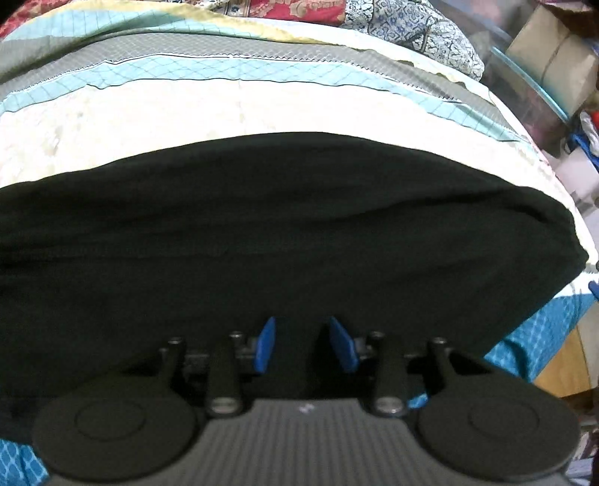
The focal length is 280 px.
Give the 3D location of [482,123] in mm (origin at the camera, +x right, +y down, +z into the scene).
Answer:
(346, -263, 425)

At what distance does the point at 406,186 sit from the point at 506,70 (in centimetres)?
87.6

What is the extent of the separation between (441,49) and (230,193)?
0.80 metres

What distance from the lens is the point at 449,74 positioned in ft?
1.73

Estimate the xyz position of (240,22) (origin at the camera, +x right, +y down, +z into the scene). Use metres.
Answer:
(-0.124, -0.437, 0.369)

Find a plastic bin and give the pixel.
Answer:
[521, 93]

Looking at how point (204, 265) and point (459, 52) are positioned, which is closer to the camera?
point (204, 265)

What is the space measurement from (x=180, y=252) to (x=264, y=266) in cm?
5.0

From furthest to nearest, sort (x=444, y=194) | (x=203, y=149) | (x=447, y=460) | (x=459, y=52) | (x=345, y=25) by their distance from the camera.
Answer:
(x=459, y=52), (x=345, y=25), (x=444, y=194), (x=203, y=149), (x=447, y=460)

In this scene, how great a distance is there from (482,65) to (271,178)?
873mm

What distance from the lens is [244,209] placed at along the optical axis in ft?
0.58

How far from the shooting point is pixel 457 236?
203 mm

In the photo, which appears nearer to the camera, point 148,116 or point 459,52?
point 148,116

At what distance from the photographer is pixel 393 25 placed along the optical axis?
51.6cm

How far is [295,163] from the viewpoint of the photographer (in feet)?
0.65

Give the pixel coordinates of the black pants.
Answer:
(284, 232)

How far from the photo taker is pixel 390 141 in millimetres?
287

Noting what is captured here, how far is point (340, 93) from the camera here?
12.75 inches

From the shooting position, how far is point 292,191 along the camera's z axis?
190 mm

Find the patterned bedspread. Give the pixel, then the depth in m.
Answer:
(224,108), 0.264 m
